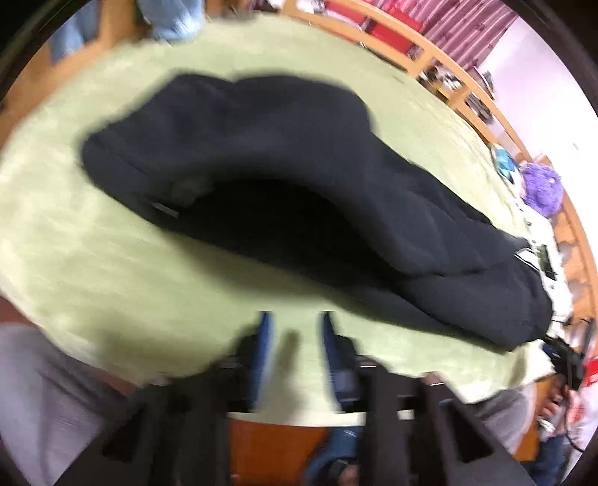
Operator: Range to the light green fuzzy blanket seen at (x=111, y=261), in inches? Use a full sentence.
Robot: In camera coordinates, the light green fuzzy blanket seen at (x=111, y=261) has a depth of 5in.
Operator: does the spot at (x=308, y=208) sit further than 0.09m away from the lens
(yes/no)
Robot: Yes
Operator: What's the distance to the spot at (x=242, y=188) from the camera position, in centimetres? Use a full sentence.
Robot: Along the camera's viewing axis, the spot at (x=242, y=188) is 17cm out.
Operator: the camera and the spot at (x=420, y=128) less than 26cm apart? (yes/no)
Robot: No
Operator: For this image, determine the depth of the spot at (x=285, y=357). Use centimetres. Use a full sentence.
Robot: Looking through the camera, the spot at (x=285, y=357) is about 15cm away.
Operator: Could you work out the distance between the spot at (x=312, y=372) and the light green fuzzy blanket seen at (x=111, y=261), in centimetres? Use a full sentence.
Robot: The distance from the spot at (x=312, y=372) to the light green fuzzy blanket seen at (x=111, y=261) is 16cm.
